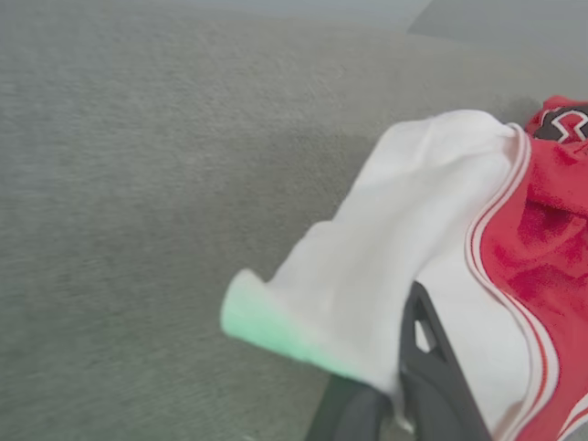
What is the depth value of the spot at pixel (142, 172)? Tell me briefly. The spot at pixel (142, 172) sits 19.8 cm from the camera.
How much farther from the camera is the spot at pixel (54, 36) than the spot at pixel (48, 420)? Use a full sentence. The difference in camera distance, the spot at pixel (54, 36) minus the spot at pixel (48, 420), is 5.3 cm.
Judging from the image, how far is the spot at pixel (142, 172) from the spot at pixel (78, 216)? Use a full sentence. The segment joining the spot at pixel (142, 172) and the spot at pixel (78, 216) has a length of 2.9 cm.
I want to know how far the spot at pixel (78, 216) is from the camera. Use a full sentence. In this image, the depth of the spot at pixel (78, 216) is roughly 18.3 cm.
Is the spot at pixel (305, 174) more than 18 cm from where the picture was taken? Yes
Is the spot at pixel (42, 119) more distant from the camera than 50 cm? No
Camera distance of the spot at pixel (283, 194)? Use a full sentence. Along the camera's viewing axis, the spot at pixel (283, 194) is 21.8 cm out.
